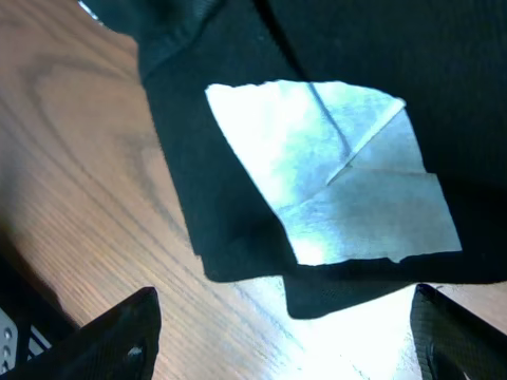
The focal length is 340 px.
How far should the end effector advance along its axis to be level with the black garment near (503, 69)? In m, please. Round it. 0.05 m
Lateral offset direction of the black garment near (503, 69) relative to the TCP: left or right? right
Up or down, in the image from the gripper's camera, to point the fingers at the black garment near (503, 69)? up
